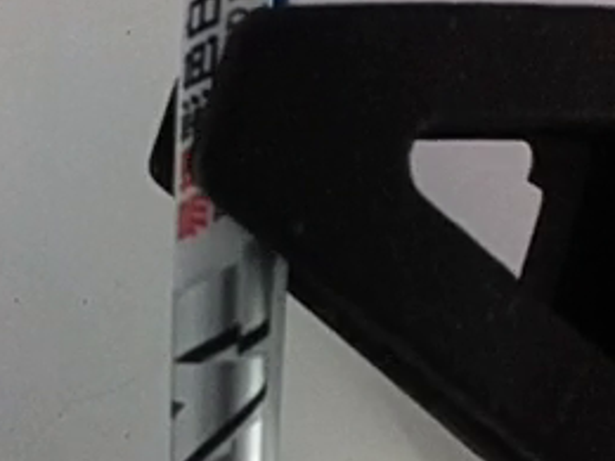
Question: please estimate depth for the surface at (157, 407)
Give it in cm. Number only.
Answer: 42.1

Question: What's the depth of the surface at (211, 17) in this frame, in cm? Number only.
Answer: 6.7

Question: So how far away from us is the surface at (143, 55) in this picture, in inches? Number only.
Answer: 23.1

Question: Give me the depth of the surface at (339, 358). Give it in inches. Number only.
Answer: 21.4

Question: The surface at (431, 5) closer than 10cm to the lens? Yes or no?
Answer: yes

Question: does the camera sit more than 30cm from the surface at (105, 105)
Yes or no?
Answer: yes

